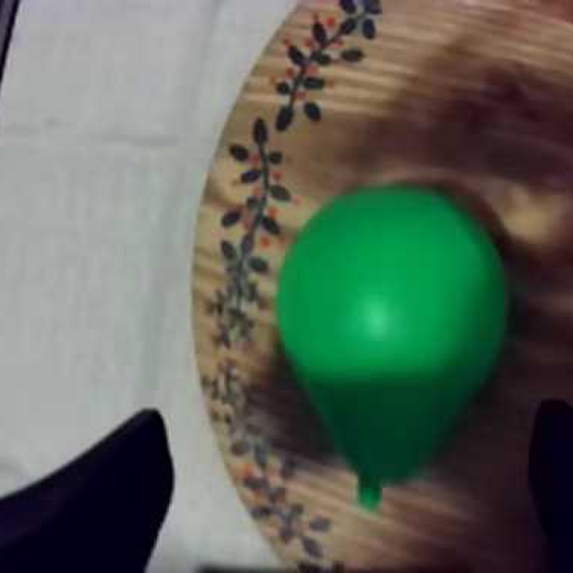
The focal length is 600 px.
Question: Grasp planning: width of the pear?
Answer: 2 in

